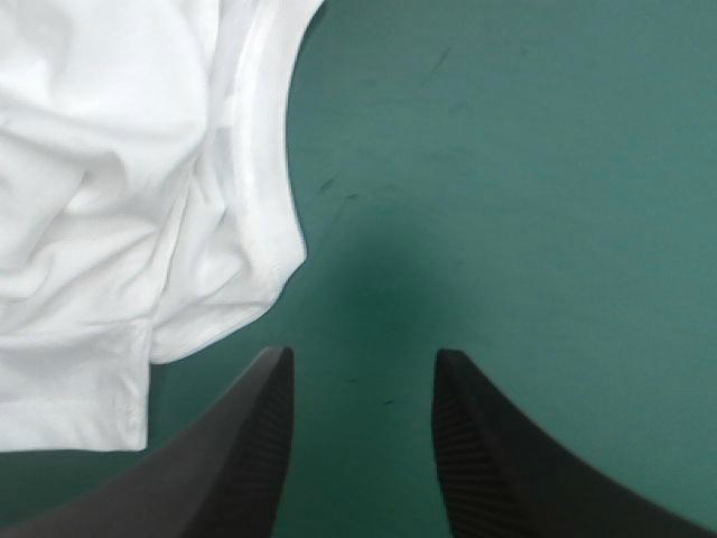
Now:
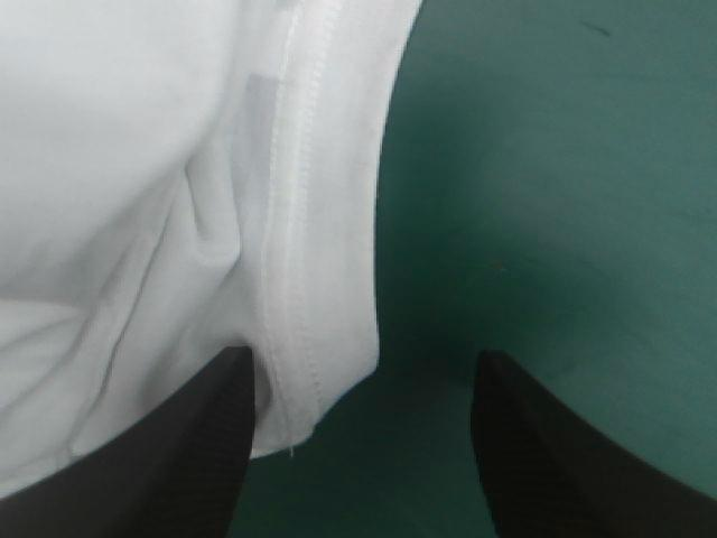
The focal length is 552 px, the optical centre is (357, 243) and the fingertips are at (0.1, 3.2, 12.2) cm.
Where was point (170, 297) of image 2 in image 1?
[195, 227]
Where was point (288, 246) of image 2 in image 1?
[248, 200]
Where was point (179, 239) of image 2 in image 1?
[195, 201]
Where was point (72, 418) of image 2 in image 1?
[153, 296]
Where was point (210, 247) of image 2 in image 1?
[210, 205]
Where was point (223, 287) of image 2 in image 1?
[220, 223]
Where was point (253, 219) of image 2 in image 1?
[229, 194]
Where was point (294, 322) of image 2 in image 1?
[258, 233]
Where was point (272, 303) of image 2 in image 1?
[245, 226]
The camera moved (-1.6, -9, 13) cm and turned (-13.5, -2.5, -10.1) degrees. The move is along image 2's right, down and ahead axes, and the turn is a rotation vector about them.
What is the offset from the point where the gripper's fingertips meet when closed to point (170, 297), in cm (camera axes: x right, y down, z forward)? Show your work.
Same point in image 1: (195, 227)
Lens distortion: small
Without the rotation = (195, 227) rotated by (13.5, 2.5, 10.1) degrees = (232, 68)
Disparity in y = 68 - 297 = -229 px
Pixels from centre = 68 - 243 = -175 px
Depth = (focal length × move down - pixels from centre × move ahead) / disparity = (552 × (-9) - (-175) × 13) / (-229) = (-4968 - (-2275)) / (-229) = -2693 / (-229) = 11.8 cm
Right of the camera = (x - centre x) × depth / focal length = (170 - 357) × 11.8 / 552 = -4.0 cm
Down from the camera = (y - centre y) × depth / focal length = (297 - 243) × 11.8 / 552 = 1.2 cm
Offset = (right, down, depth) - fingertips = (-4.0, 1.2, 11.8) - (0.1, 3.2, 12.2) = (-4.1, -2.0, -0.4) cm
Between the fingers? no
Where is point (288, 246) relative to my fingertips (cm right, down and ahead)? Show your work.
Same point in image 1: (248, 200)
Lens distortion: small
Without the rotation = (248, 200) rotated by (13.5, 2.5, 10.1) degrees = (289, 48)
Disparity in y = 48 - 246 = -198 px
Pixels from centre = 48 - 243 = -195 px
Depth = (focal length × move down - pixels from centre × move ahead) / disparity = (552 × (-9) - (-195) × 13) / (-198) = (-4968 - (-2535)) / (-198) = -2433 / (-198) = 12.3 cm
Right of the camera = (x - centre x) × depth / focal length = (288 - 357) × 12.3 / 552 = -1.5 cm
Down from the camera = (y - centre y) × depth / focal length = (246 - 243) × 12.3 / 552 = 0.1 cm
Offset = (right, down, depth) - fingertips = (-1.5, 0.1, 12.3) - (0.1, 3.2, 12.2) = (-1.6, -3.1, 0.1) cm
Between the fingers? no
